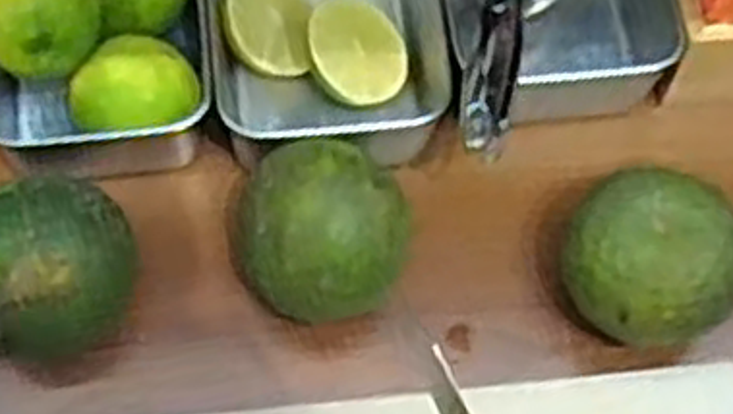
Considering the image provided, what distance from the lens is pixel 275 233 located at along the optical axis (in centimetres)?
54.2

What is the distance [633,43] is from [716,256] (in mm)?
153

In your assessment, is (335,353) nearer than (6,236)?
No

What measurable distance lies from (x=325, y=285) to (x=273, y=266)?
0.03m

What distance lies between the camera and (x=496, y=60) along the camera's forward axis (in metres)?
0.57

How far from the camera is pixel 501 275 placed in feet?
1.99

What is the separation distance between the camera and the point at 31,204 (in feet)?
1.77

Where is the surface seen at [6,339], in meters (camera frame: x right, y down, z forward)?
(-0.150, 0.055, 0.537)

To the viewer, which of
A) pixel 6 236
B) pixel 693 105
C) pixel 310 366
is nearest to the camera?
pixel 6 236

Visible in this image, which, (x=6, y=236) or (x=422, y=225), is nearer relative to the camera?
(x=6, y=236)

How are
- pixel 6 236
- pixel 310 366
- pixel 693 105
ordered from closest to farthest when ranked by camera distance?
pixel 6 236
pixel 310 366
pixel 693 105

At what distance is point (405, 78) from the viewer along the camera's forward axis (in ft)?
2.08

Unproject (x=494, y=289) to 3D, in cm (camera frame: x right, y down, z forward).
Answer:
(5.8, 3.8, 60.5)

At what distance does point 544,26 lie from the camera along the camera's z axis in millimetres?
668

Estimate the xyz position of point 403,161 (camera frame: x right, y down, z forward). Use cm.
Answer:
(1.7, -2.2, 62.3)

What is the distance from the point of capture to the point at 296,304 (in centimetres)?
55.1

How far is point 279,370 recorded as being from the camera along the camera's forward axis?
0.59m

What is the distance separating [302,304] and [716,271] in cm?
17.0

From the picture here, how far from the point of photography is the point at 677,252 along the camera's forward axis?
542 millimetres

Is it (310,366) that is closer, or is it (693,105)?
(310,366)

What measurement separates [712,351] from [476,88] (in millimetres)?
167

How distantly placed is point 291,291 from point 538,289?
12.5cm

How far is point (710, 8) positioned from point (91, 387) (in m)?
0.32
